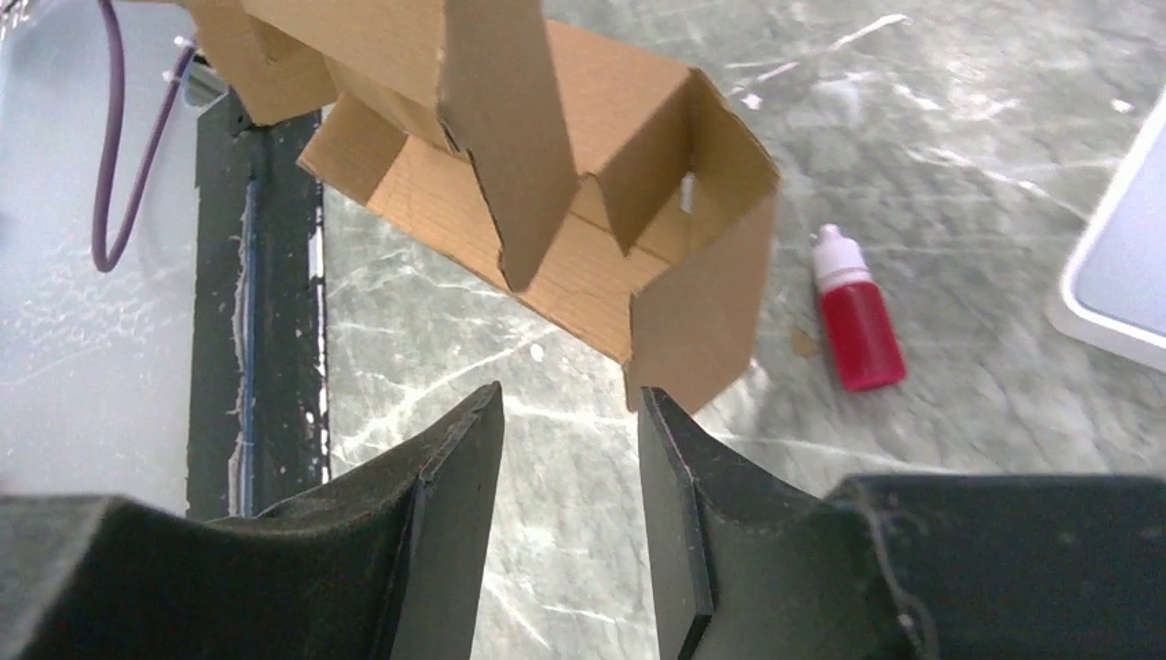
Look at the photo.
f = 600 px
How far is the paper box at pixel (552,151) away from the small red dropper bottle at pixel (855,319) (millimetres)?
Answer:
It comes to 123 mm.
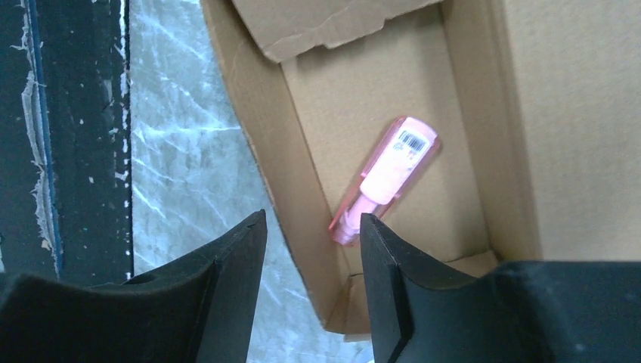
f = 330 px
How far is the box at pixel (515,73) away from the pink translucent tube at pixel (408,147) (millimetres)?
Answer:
It comes to 61 mm.
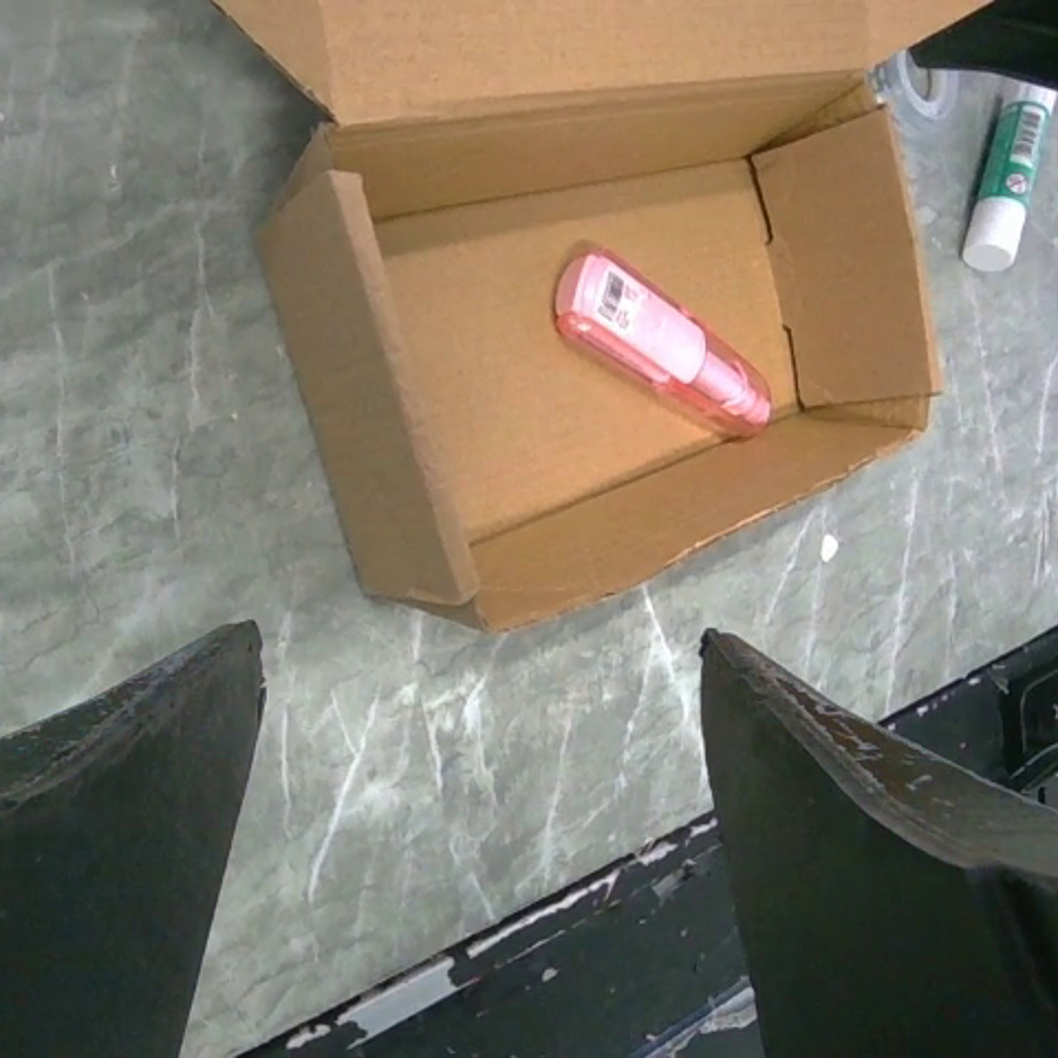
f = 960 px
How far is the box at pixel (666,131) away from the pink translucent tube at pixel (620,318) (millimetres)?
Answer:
It comes to 53 mm.
